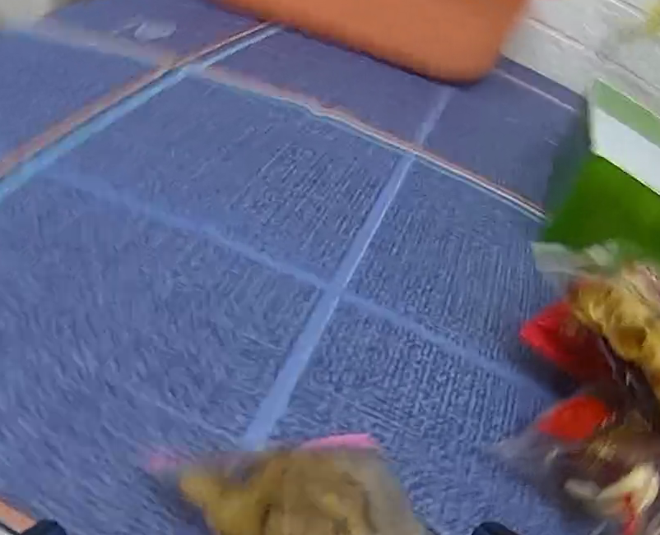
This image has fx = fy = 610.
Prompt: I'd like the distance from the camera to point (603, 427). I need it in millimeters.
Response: 198 millimeters

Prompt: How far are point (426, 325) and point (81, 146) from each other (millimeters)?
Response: 185 millimeters

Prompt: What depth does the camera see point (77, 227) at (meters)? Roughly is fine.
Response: 0.24 meters

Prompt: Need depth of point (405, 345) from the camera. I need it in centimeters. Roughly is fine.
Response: 24 centimeters

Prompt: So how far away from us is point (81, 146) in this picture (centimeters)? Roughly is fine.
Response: 28 centimeters

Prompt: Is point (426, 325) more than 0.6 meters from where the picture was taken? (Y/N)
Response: N

